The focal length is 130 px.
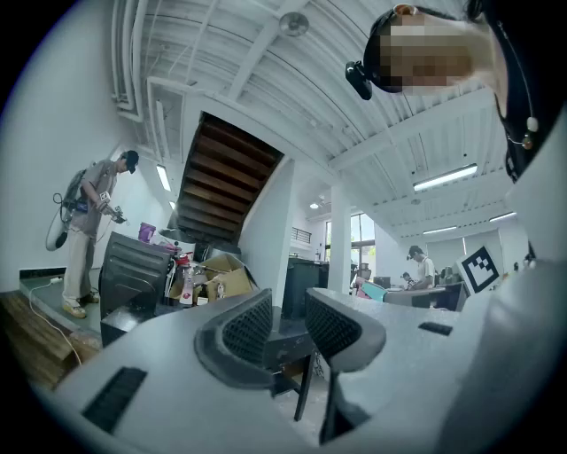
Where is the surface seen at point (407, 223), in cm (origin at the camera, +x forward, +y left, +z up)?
(366.9, -425.8, 4.7)

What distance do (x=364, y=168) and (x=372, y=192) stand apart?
0.849 meters

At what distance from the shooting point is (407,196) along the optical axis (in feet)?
7.835

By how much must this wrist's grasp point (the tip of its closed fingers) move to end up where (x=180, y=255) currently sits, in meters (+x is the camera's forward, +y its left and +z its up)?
(0.774, 0.835, -0.188)

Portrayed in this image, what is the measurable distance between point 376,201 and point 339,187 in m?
1.557

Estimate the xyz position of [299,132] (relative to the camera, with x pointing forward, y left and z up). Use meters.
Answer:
(1.580, -0.199, 1.247)

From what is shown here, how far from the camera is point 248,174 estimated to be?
6.720ft

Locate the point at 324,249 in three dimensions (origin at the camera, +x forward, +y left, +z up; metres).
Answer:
(4.623, -1.417, -0.872)

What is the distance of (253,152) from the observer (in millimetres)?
1761

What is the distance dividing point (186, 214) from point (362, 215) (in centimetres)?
715.7

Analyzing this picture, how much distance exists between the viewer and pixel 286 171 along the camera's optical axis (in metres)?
1.939

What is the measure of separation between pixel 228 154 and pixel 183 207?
53.75 inches

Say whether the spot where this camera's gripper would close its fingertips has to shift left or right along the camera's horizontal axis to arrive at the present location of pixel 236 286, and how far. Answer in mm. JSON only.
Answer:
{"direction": "left", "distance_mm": 352}

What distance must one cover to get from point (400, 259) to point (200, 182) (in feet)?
23.493

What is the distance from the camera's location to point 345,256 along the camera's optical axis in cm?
168.3

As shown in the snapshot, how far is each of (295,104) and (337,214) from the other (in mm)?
1600

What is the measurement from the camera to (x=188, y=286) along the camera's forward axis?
65.1cm

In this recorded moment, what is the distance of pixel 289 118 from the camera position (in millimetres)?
1424

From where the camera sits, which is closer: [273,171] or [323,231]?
[273,171]

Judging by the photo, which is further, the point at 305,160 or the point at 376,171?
the point at 376,171

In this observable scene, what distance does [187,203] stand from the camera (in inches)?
79.55

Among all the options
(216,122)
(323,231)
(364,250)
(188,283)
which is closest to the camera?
(188,283)

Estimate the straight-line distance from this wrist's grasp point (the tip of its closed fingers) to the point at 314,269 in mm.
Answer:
1735

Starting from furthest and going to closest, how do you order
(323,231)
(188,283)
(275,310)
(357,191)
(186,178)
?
(323,231)
(357,191)
(186,178)
(275,310)
(188,283)

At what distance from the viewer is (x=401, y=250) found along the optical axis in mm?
4650

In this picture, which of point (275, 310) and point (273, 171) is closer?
point (275, 310)

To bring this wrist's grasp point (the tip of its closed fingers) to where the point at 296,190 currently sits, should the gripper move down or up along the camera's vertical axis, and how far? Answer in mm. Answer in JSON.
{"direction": "up", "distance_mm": 513}
